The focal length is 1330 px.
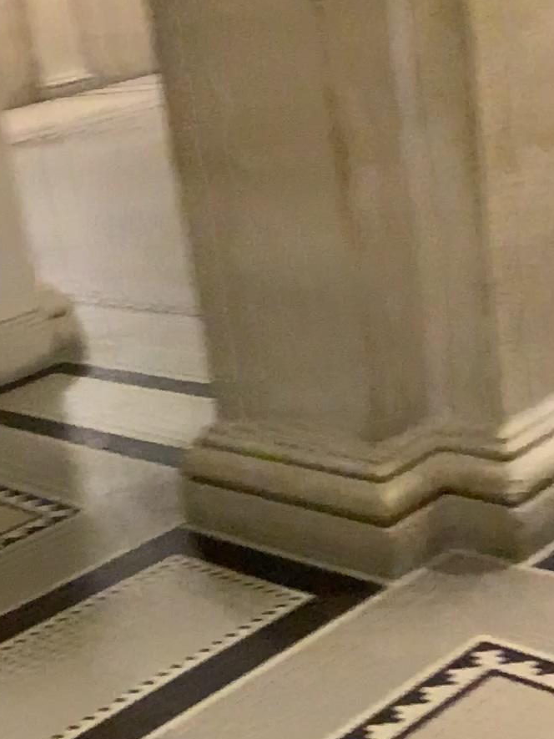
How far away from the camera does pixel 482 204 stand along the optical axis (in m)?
3.05

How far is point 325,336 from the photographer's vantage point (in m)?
3.08

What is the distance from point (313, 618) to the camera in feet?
9.51

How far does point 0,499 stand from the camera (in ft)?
12.7

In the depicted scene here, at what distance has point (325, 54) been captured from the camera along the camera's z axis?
288cm

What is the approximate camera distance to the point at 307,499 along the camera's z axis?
10.2 feet

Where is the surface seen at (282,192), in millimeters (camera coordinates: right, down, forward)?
(9, -399, 3087)

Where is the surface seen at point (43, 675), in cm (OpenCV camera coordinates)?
(-50, 66, 282)

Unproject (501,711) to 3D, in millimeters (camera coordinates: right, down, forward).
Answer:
(413, 631, 2441)

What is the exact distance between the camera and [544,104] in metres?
2.96

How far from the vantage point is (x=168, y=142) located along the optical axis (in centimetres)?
306

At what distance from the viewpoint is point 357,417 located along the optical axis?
313 centimetres
